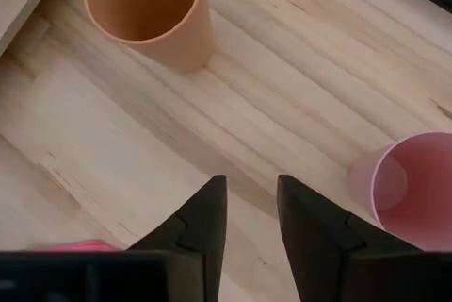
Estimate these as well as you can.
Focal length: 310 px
- Is the target, the pink cup seen at column 437, row 193, left or right of where the fingers are?
= right
- Find the distance between the pink cup seen at column 437, row 193 and the camera. (Unit: cm) Leave out the unit.
= 24.6
- My hand camera: how far up or down to the pink cup seen at column 437, row 193 from my aim, in cm? Leave out the unit. Use signs: + is up.
= -7.5
